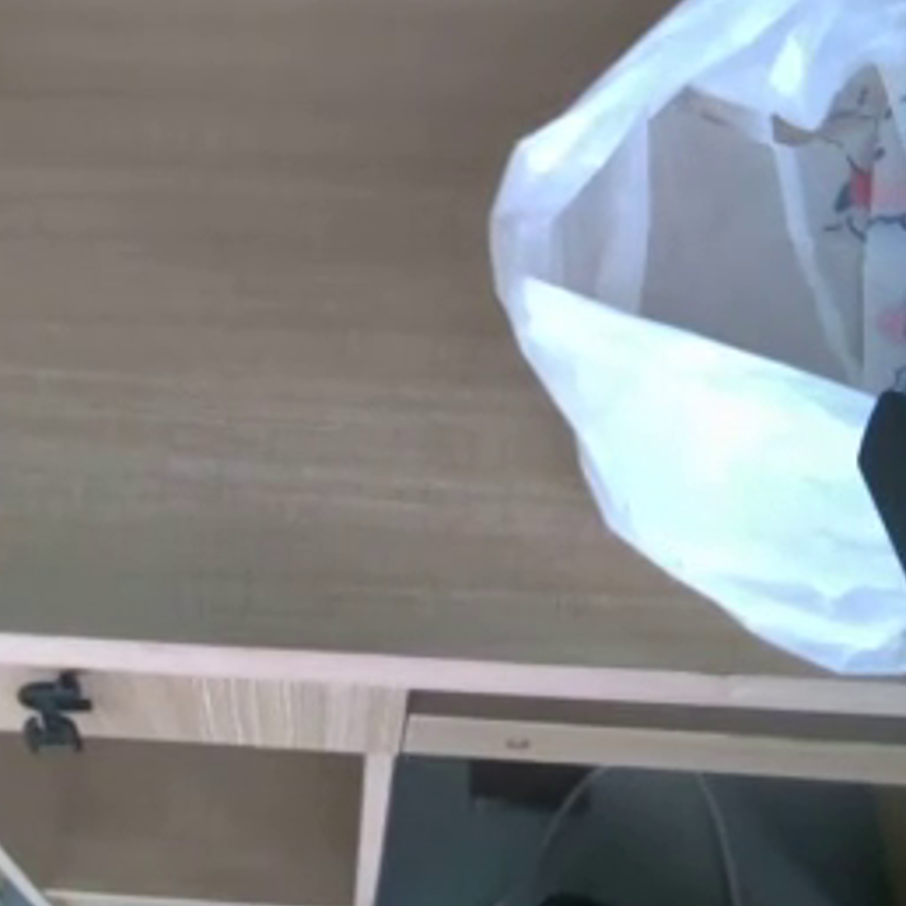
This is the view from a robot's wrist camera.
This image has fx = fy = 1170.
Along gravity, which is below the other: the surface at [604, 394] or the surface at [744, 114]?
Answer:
It's the surface at [744, 114].
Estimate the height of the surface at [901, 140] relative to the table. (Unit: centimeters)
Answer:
It's 3.9 centimeters up.
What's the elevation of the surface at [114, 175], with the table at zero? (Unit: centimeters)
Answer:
Its height is 0.0 centimeters.
